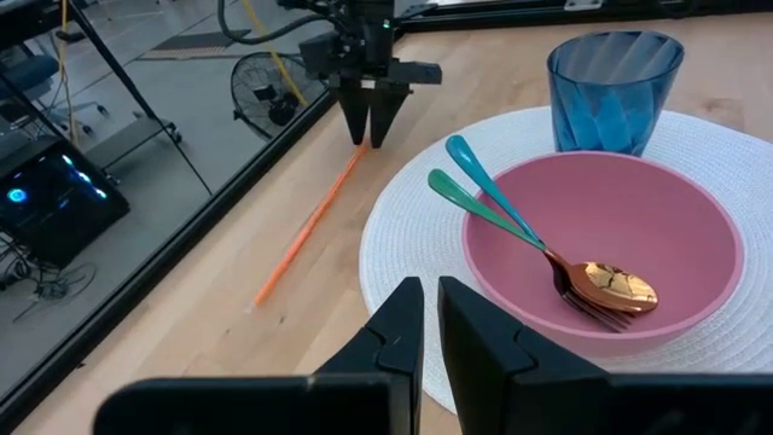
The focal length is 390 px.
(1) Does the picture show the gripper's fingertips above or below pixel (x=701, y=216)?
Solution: below
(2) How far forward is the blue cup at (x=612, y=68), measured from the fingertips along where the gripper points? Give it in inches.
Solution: around 9.7 in
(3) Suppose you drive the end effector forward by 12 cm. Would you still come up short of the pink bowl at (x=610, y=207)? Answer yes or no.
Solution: yes
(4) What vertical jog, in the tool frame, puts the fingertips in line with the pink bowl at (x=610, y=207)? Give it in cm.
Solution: down by 3.0 cm
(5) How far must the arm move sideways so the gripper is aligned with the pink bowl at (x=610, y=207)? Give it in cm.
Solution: right by 14.7 cm
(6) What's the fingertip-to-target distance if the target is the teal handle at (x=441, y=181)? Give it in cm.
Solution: around 16.3 cm
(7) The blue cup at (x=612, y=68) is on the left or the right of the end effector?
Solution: right
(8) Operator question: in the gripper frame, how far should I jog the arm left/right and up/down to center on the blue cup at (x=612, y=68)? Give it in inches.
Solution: right by 6.8 in, up by 2.6 in
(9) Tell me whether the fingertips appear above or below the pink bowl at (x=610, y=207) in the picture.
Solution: below
